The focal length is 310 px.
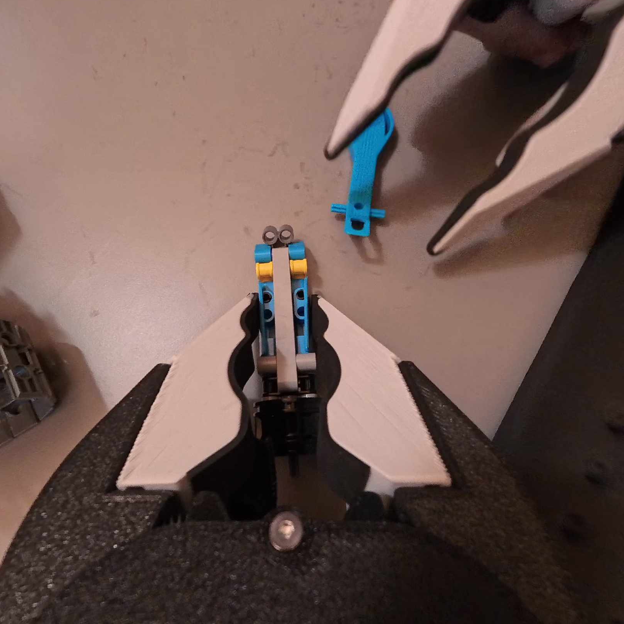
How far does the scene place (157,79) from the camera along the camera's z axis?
0.657 ft

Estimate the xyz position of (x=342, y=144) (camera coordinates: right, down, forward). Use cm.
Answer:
(1.2, -6.9, 13.6)

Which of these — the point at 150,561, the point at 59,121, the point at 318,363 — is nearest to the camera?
the point at 150,561

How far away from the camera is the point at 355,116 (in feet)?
0.422

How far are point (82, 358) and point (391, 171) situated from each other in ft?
0.624

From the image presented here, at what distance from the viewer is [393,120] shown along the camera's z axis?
7.19 inches

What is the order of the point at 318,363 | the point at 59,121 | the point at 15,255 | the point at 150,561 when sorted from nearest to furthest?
the point at 150,561 → the point at 318,363 → the point at 15,255 → the point at 59,121

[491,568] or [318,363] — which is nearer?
[491,568]

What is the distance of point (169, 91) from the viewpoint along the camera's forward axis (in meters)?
0.197

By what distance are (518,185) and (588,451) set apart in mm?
103

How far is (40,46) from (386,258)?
0.270m

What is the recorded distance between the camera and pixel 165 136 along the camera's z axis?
18.7cm

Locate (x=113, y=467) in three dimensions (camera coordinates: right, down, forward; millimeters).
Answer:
(-42, 33, 60)

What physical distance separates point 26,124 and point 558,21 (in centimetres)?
28.5

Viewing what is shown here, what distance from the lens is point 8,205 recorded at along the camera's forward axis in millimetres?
170

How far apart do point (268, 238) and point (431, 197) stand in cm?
9.2

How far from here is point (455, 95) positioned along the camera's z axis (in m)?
0.200

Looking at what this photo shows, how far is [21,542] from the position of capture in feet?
0.156

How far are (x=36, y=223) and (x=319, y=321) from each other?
6.74 inches

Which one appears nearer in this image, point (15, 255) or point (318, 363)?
point (318, 363)

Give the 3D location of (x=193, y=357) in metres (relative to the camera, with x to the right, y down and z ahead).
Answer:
(-0.037, 0.014, 0.092)

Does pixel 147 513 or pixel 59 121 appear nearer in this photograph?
pixel 147 513

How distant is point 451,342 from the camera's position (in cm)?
15.4
